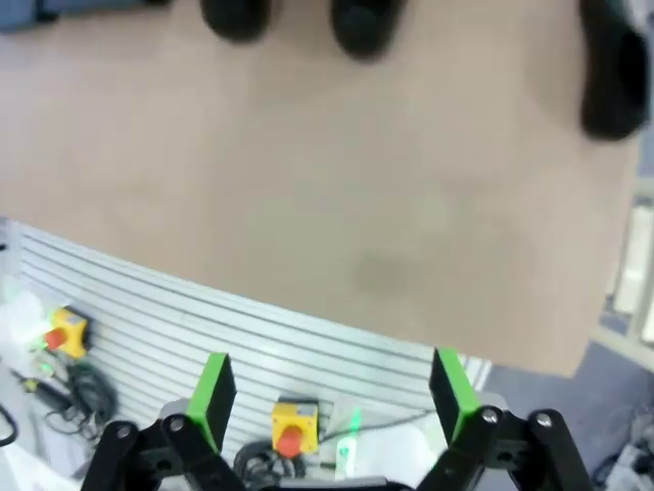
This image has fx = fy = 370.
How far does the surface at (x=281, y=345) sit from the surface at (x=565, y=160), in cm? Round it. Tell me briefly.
The straight-line distance between the surface at (x=565, y=160) and the surface at (x=281, y=345) is 51 cm.
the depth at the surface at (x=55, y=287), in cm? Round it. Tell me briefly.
In this image, the depth of the surface at (x=55, y=287) is roughly 65 cm.
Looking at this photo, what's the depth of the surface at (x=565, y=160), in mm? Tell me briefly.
The camera sees the surface at (x=565, y=160) at a depth of 376 mm.
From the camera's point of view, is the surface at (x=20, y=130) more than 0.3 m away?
Yes.
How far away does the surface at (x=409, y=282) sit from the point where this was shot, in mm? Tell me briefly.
From where the picture was taken, the surface at (x=409, y=282) is about 424 mm away.
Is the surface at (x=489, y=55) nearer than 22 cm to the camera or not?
No.
